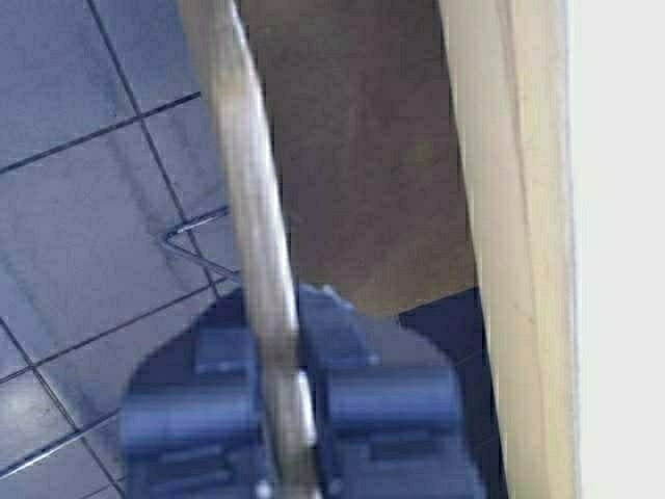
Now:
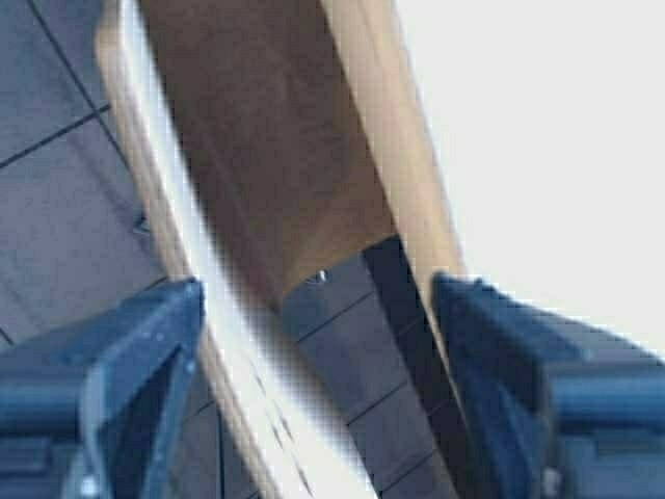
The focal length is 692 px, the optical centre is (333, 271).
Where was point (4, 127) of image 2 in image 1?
[41, 120]
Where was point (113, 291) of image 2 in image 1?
[131, 304]
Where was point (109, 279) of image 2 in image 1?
[129, 290]
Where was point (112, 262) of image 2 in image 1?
[134, 274]
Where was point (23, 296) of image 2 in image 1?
[36, 299]
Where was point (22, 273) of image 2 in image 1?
[38, 275]
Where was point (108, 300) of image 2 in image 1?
[124, 313]
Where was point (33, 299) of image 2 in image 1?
[46, 304]
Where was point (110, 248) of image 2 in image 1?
[134, 259]
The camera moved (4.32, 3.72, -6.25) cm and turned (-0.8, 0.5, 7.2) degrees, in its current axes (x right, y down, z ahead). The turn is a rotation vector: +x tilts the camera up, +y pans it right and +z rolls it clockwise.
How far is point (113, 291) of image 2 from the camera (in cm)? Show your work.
Same point in image 1: (131, 304)
Lens distortion: small
With the camera's turn undone = (131, 304) rotated by (0.8, -0.5, -7.2) degrees = (130, 320)
Shift in y = 320 − 291 = 29 px
Pixels from centre = 320 − 271 = 49 px
Depth = (focal length × move down − pixels from centre × move ahead) / shift = (692 × 3.72 − 49 × (-6.25)) / 29 = (2574.24 − (-306.25)) / 29 = 2880.49 / 29 = 99.3 cm
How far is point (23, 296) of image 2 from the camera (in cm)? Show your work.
Same point in image 1: (36, 299)
Lens distortion: small
With the camera's turn undone = (36, 299) rotated by (0.8, -0.5, -7.2) degrees = (34, 327)
Shift in y = 327 − 296 = 31 px
Pixels from centre = 327 − 271 = 56 px
Depth = (focal length × move down − pixels from centre × move ahead) / shift = (692 × 3.72 − 56 × (-6.25)) / 31 = (2574.24 − (-350)) / 31 = 2924.24 / 31 = 94.3 cm
